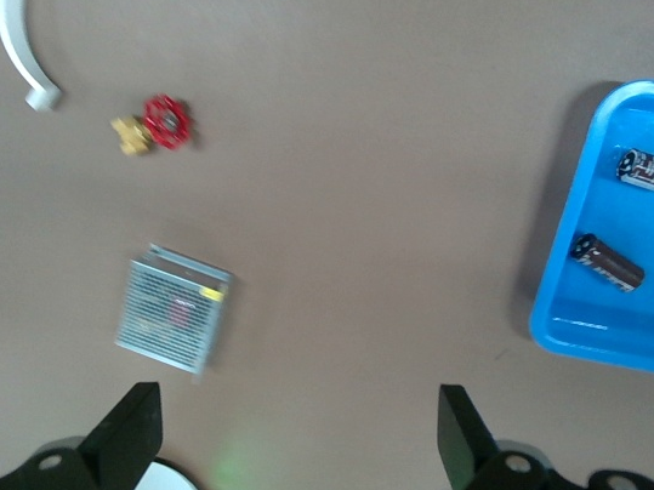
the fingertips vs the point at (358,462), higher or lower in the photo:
Higher.
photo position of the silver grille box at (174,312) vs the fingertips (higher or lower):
Higher.
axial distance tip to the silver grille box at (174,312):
33.5 cm.
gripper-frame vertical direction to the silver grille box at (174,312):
Down.
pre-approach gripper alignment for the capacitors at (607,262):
Right by 26.8 cm, up by 1.0 cm.
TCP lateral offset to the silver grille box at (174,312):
Left by 15.6 cm.
